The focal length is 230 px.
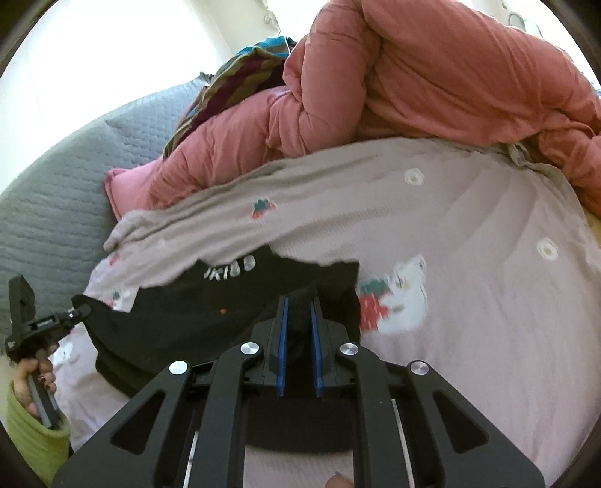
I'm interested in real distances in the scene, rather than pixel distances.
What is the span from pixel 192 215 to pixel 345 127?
0.442 meters

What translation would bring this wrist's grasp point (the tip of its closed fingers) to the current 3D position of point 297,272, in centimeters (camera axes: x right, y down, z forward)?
(-0.3, -0.5, 16.0)

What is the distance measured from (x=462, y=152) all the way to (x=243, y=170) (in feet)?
1.582

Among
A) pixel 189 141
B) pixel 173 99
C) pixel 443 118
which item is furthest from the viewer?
pixel 173 99

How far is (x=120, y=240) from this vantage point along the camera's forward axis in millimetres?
642

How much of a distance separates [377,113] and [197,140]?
0.453 metres

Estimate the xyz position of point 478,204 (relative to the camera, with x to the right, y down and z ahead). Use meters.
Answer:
(0.243, -0.057, 0.238)

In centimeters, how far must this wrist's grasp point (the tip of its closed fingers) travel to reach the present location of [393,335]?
11.7

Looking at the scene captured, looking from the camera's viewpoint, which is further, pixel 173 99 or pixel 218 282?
pixel 173 99

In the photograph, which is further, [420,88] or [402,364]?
[420,88]

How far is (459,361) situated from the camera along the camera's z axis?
0.140 m

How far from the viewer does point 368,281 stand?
24.7cm

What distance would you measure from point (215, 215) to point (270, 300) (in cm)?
29.3

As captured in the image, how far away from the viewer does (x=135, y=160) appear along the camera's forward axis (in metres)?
0.855

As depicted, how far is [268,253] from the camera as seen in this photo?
0.328 meters

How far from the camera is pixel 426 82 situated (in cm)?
28.0

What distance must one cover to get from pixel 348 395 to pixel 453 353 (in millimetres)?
148

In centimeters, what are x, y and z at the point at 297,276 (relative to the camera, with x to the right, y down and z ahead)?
(-0.1, 3.6, 28.3)

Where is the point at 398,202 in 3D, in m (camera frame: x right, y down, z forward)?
(0.145, -0.064, 0.309)

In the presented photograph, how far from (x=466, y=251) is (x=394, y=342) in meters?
0.132

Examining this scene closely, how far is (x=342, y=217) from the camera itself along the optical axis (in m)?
0.328

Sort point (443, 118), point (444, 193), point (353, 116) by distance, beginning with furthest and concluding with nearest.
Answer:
point (353, 116), point (443, 118), point (444, 193)

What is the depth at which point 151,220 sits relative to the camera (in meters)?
0.635

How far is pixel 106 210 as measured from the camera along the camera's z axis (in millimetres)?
709

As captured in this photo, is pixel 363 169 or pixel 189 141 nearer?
pixel 363 169

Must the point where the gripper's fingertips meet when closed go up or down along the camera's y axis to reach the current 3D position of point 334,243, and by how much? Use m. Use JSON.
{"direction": "up", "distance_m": 0.042}

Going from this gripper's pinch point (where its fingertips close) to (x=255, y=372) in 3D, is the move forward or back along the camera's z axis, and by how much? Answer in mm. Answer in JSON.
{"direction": "back", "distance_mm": 60}
